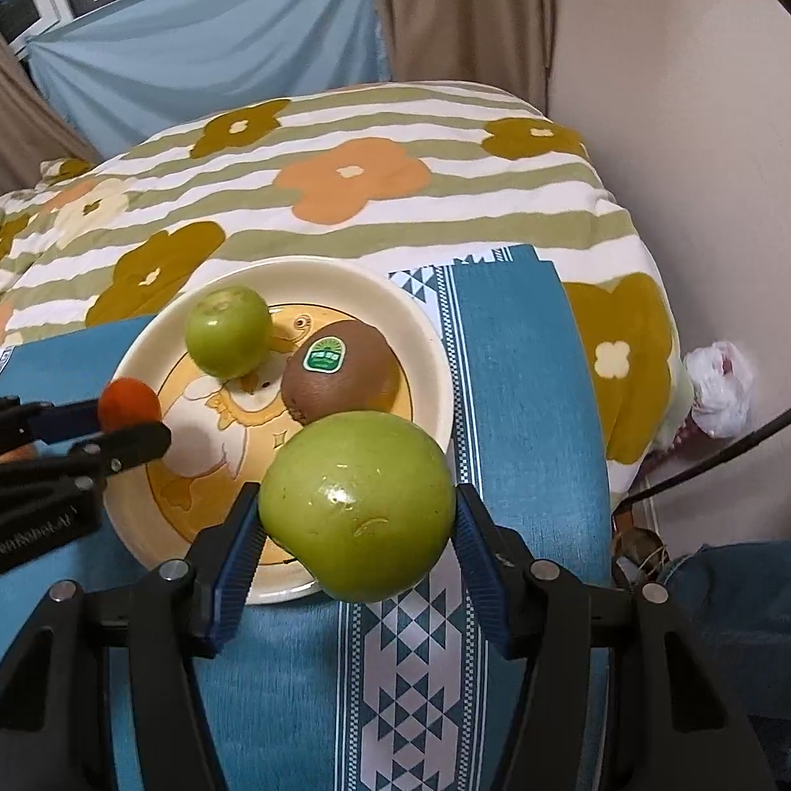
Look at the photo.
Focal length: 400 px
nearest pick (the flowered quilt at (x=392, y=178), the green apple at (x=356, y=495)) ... the green apple
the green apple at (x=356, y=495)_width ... 5.0 cm
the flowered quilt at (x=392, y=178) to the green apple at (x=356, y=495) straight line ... 68.2 cm
